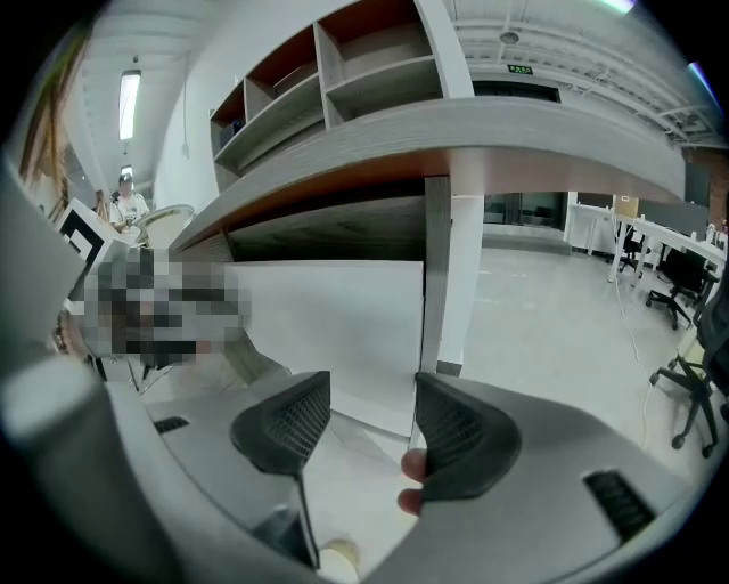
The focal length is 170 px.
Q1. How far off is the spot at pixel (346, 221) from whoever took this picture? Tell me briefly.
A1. The spot at pixel (346, 221) sits 10 centimeters from the camera.

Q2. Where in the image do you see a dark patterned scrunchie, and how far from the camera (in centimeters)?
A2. This photo doesn't show any dark patterned scrunchie.

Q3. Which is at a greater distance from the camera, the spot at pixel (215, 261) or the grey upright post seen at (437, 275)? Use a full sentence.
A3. Of the spot at pixel (215, 261) and the grey upright post seen at (437, 275), the one farther from the camera is the spot at pixel (215, 261).

